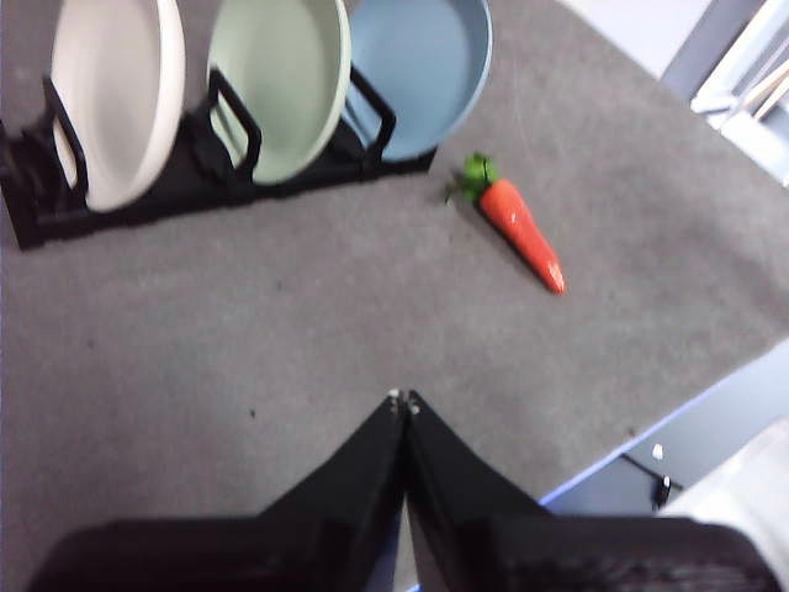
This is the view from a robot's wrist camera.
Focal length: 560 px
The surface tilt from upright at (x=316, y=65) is 19°.
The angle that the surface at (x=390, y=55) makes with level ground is 58°.
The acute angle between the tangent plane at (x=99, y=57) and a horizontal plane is 65°.
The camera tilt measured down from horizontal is 48°.
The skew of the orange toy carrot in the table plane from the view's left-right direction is 59°.
